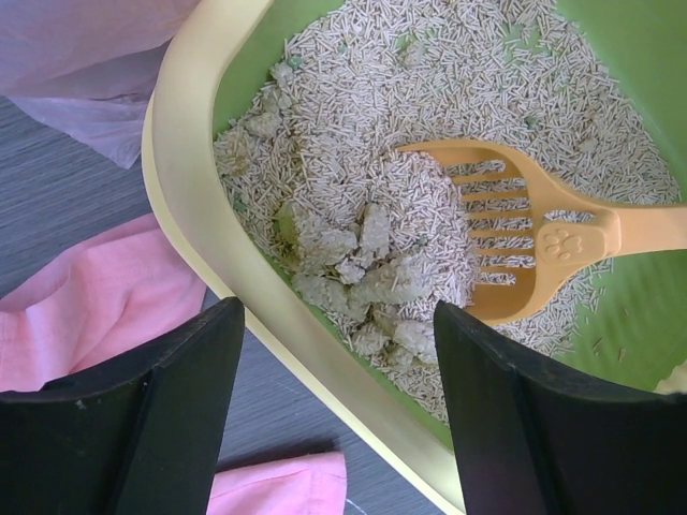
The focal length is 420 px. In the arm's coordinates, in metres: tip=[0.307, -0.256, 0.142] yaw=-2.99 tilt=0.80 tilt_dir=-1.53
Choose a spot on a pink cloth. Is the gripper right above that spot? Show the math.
Pink cloth: pixel (306, 485)
Where the gripper would land: (321, 275)
Error right in the picture: about -0.007 m
Error up in the picture: about -0.148 m
Picture right, in the arm's axes = (cos(yaw), sin(yaw)) = (cos(-2.99), sin(-2.99)) = (-0.989, -0.151)
Picture up, in the arm's axes = (-sin(yaw), cos(yaw)) = (0.151, -0.989)
Move = error right * picture right + error up * picture up = -0.007 * (-0.989, -0.151) + (-0.148) * (0.151, -0.989) = (-0.015, 0.147) m
Goal = tip + move = (0.307, -0.256) + (-0.015, 0.147) = (0.292, -0.109) m
Length of the move = sqrt((-0.015)^2 + 0.147^2) = 0.148 m
Lined up (within 0.02 m)? 0.148 >= 0.02, so no
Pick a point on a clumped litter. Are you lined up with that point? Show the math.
Clumped litter: pixel (363, 219)
Where the gripper would land: (321, 275)
Error right in the picture: about 0.021 m
Error up in the picture: about 0.032 m
Picture right, in the arm's axes = (cos(yaw), sin(yaw)) = (cos(-2.99), sin(-2.99)) = (-0.989, -0.151)
Picture up, in the arm's axes = (-sin(yaw), cos(yaw)) = (0.151, -0.989)
Move = error right * picture right + error up * picture up = 0.021 * (-0.989, -0.151) + 0.032 * (0.151, -0.989) = (-0.016, -0.035) m
Goal = tip + move = (0.307, -0.256) + (-0.016, -0.035) = (0.291, -0.291) m
Length of the move = sqrt((-0.016)^2 + (-0.035)^2) = 0.038 m
Lined up (within 0.02 m)? 0.038 >= 0.02, so no
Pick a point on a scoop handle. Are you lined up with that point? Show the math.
Scoop handle: pixel (649, 230)
Where the gripper would land: (321, 275)
Error right in the picture: about 0.130 m
Error up in the picture: about 0.029 m
Picture right, in the arm's axes = (cos(yaw), sin(yaw)) = (cos(-2.99), sin(-2.99)) = (-0.989, -0.151)
Picture up, in the arm's axes = (-sin(yaw), cos(yaw)) = (0.151, -0.989)
Move = error right * picture right + error up * picture up = 0.130 * (-0.989, -0.151) + 0.029 * (0.151, -0.989) = (-0.124, -0.048) m
Goal = tip + move = (0.307, -0.256) + (-0.124, -0.048) = (0.183, -0.304) m
Length of the move = sqrt((-0.124)^2 + (-0.048)^2) = 0.133 m
Lined up (within 0.02 m)? 0.133 >= 0.02, so no
